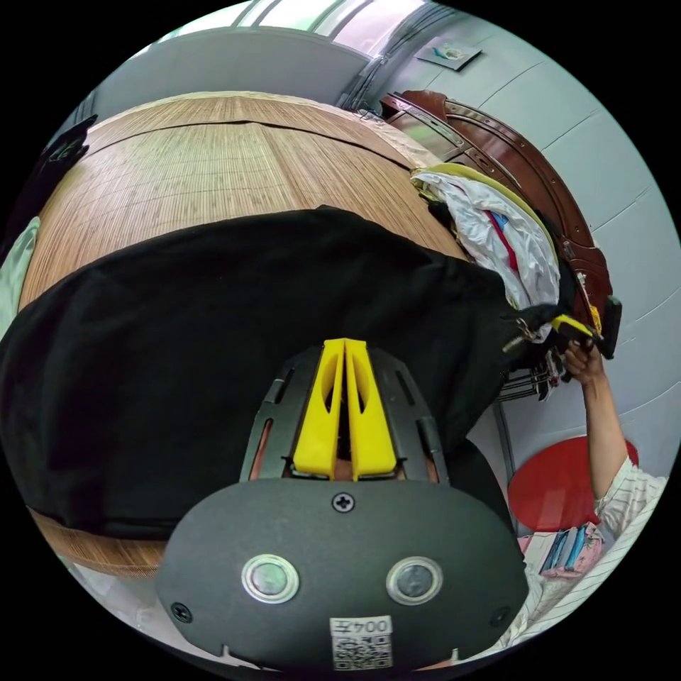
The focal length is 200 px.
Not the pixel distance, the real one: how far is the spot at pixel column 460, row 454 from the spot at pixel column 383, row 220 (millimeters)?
Around 447 mm.
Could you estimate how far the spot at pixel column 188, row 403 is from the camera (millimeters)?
Around 124 mm.
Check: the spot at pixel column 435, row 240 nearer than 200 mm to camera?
Nope.
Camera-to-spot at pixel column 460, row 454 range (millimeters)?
Around 237 mm.
